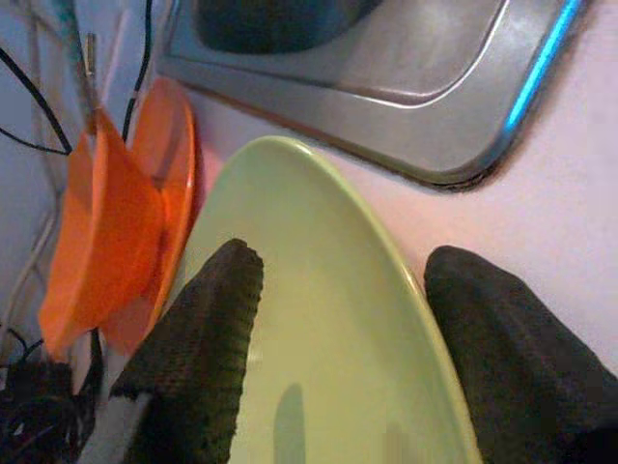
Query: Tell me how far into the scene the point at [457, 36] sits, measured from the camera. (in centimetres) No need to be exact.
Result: 12 centimetres
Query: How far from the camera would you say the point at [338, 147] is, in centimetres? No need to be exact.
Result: 15 centimetres
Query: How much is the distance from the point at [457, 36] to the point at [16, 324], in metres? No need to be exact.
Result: 0.61 metres
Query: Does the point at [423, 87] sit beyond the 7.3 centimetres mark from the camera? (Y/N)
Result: Y
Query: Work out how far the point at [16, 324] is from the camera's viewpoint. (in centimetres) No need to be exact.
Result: 51 centimetres
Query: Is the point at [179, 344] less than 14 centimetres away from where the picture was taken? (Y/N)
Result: Y
